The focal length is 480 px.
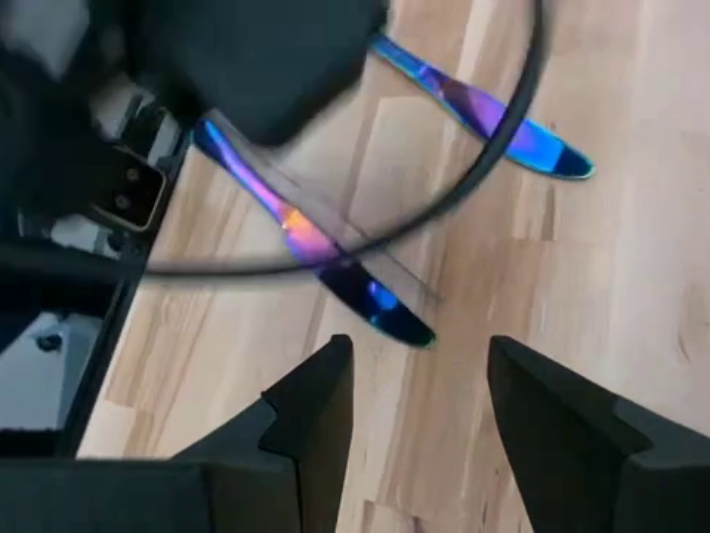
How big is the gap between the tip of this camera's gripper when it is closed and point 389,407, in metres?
0.116

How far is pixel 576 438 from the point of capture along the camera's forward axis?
68 millimetres

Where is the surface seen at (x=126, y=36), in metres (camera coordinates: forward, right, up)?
(0.157, -0.074, 0.074)

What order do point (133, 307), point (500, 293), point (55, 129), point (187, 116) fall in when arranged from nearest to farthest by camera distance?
point (55, 129)
point (187, 116)
point (500, 293)
point (133, 307)

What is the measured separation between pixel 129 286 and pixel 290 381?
272 millimetres

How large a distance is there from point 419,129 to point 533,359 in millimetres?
194

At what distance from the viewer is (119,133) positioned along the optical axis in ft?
0.999

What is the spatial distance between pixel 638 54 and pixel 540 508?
22.5 centimetres

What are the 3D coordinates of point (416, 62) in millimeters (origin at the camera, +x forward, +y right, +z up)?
(275, 36, 117)

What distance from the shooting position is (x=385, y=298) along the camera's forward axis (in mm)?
234

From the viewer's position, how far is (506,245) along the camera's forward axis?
0.217 metres

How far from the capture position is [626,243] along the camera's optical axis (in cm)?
19.5

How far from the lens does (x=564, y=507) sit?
7.2cm

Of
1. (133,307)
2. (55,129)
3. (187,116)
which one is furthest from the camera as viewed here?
(133,307)

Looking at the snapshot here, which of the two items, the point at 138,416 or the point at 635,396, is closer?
the point at 635,396

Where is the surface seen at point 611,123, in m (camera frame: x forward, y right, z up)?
(0.215, 0.118, 0.066)

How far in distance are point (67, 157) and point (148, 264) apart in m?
0.160

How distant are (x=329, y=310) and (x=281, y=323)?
2.8 cm

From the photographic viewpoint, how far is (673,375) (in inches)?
6.77

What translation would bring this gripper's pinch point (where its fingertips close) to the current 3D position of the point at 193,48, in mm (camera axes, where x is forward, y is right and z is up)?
(26, -60, 80)

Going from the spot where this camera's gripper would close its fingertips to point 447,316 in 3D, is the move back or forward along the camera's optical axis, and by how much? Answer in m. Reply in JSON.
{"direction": "forward", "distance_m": 0.110}

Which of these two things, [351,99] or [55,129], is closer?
[55,129]

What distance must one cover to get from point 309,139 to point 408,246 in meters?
0.101

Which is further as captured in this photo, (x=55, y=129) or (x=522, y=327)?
(x=522, y=327)

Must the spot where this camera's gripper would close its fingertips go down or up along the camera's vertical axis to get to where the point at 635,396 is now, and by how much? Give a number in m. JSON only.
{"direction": "down", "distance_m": 0.030}

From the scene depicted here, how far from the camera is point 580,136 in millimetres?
219

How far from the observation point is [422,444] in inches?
8.01
